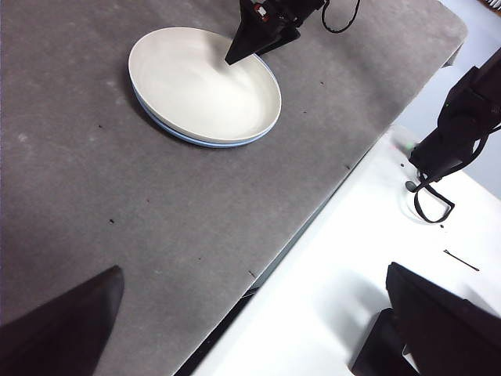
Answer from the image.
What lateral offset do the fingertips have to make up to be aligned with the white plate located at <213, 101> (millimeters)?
Approximately 60 millimeters left.
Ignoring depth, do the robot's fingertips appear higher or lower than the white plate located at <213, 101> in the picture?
The robot's fingertips are lower in the picture.
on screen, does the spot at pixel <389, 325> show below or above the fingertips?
The spot at pixel <389, 325> appears below the fingertips in the photo.
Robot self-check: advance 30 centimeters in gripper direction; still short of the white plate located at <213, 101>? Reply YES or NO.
YES
